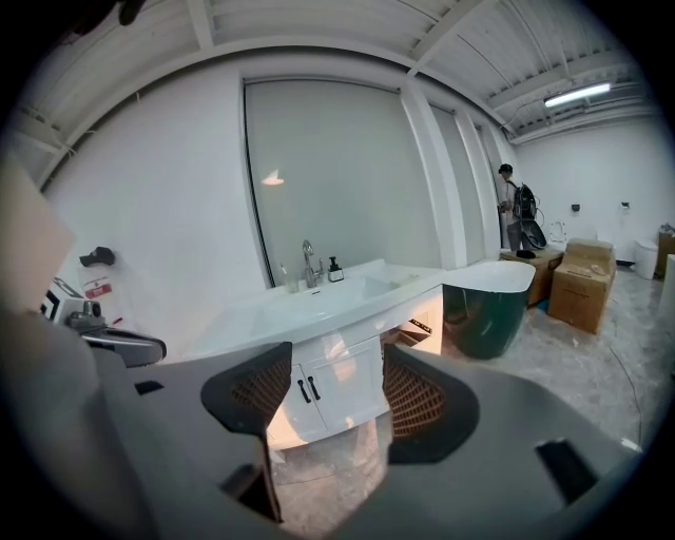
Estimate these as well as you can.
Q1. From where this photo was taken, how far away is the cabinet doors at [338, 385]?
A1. Maybe 515 millimetres.

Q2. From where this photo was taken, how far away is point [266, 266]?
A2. Maybe 996 millimetres.

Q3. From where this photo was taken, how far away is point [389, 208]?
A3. Maybe 1254 millimetres.

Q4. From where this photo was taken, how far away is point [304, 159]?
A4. Maybe 1021 millimetres.

